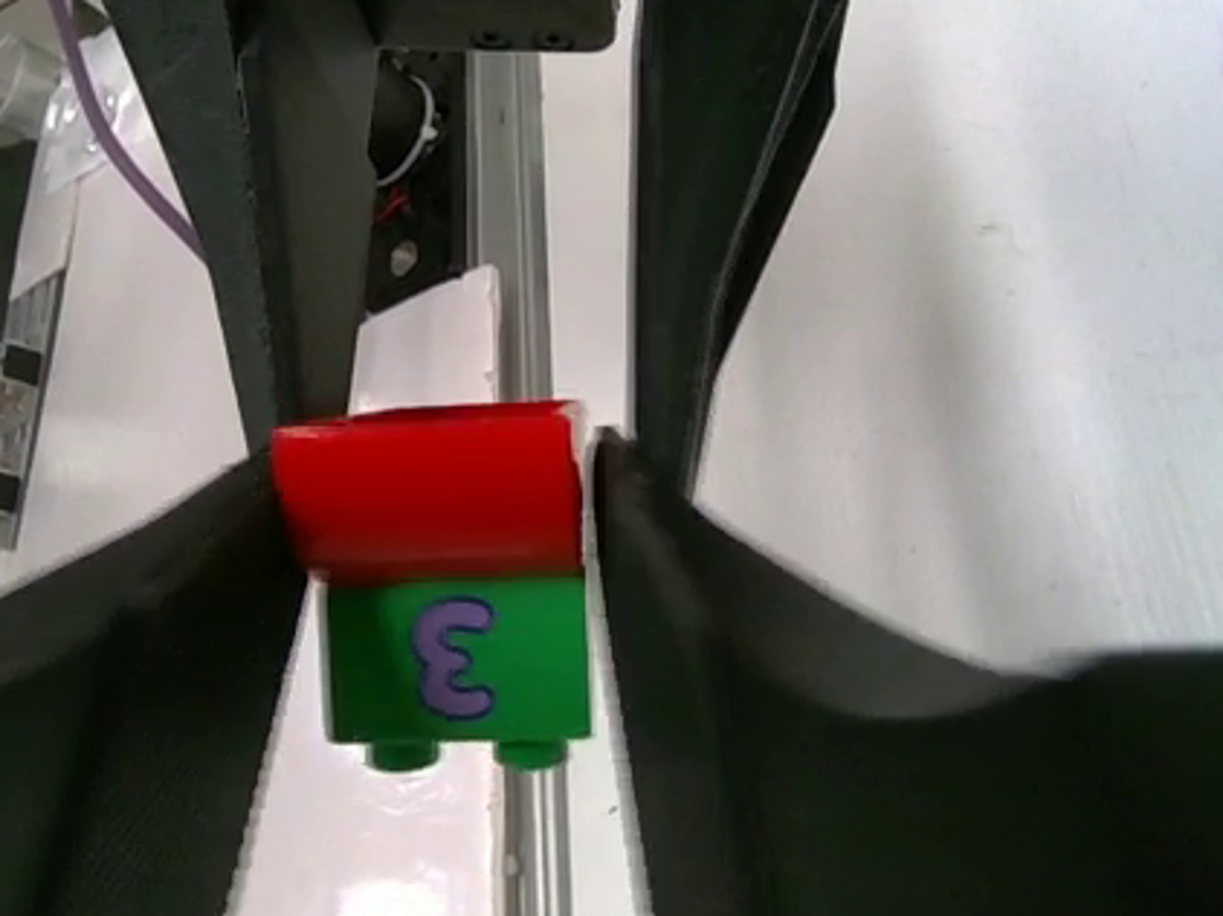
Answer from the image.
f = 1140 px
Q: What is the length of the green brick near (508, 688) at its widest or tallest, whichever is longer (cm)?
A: 3.1
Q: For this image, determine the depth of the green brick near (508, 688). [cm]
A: 13.3
